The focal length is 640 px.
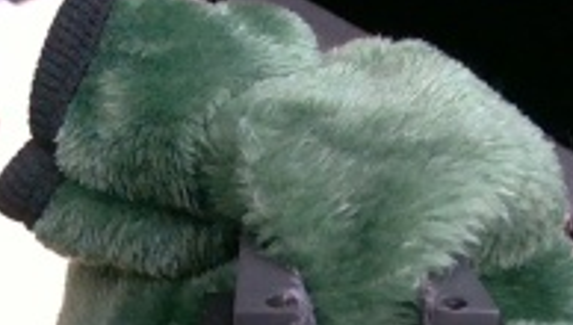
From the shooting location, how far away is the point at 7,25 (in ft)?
1.661

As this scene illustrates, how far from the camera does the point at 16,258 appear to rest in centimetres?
35.8

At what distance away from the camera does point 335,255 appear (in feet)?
0.289

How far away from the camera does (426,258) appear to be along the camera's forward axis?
0.279ft

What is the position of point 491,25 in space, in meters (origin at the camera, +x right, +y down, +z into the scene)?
(0.291, -0.193, 0.933)

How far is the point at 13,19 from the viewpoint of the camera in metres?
0.514

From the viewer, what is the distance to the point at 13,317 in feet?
1.087

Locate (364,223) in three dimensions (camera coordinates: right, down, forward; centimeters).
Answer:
(1.1, 0.9, 8.9)

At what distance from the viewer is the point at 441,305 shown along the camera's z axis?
0.258 ft

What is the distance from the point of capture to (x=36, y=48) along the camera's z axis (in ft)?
1.624
